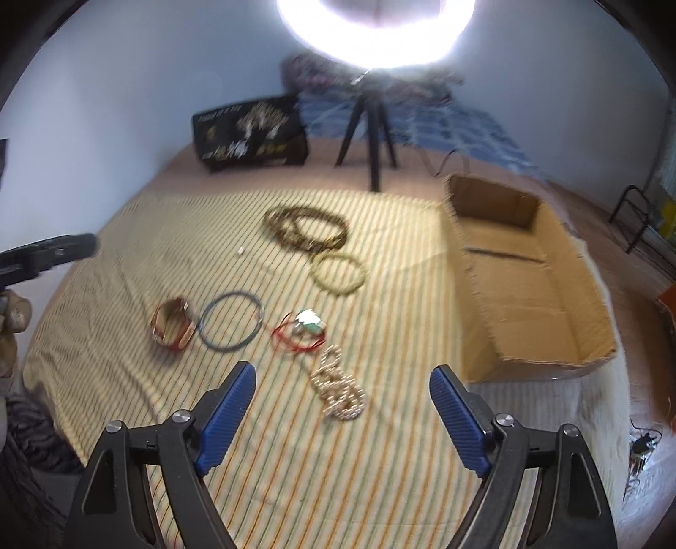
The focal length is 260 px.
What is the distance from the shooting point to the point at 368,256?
296 mm

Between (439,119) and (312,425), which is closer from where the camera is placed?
(312,425)

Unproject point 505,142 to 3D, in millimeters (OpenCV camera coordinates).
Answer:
(616, -560, 699)

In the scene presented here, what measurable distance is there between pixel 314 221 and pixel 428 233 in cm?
15.2

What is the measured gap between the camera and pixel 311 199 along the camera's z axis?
1.215 feet

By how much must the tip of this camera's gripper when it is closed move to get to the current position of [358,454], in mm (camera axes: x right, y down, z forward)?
(13, 88, 43)

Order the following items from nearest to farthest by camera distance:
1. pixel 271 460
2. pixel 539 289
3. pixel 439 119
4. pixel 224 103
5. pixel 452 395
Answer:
1. pixel 452 395
2. pixel 271 460
3. pixel 539 289
4. pixel 224 103
5. pixel 439 119

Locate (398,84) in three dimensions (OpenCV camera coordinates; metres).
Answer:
(0.249, -0.891, 0.823)

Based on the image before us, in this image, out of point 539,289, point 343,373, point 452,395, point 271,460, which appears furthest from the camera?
point 539,289

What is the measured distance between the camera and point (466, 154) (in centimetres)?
54.5

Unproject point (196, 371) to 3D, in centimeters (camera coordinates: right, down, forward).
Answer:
(-13.7, 7.5, 21.3)

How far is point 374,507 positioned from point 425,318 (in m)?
0.178

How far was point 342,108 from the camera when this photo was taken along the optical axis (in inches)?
32.40

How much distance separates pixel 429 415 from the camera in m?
0.187

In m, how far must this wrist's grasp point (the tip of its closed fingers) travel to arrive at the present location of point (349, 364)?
0.093

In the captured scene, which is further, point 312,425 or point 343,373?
point 343,373

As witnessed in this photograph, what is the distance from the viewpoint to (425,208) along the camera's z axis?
35.4cm

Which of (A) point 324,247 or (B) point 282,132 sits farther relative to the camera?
(B) point 282,132

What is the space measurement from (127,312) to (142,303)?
1.13 inches

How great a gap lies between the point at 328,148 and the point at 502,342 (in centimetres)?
51.5

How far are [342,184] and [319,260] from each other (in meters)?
0.189

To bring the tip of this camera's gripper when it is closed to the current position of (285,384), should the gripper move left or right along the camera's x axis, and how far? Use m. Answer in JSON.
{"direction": "left", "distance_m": 0.047}

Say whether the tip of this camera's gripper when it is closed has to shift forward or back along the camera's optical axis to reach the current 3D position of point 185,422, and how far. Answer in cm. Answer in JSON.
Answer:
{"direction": "back", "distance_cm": 6.6}

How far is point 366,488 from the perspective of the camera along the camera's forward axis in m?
0.153

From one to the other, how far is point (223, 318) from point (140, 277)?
173 mm

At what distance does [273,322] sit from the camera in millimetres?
245

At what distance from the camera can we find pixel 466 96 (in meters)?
1.079
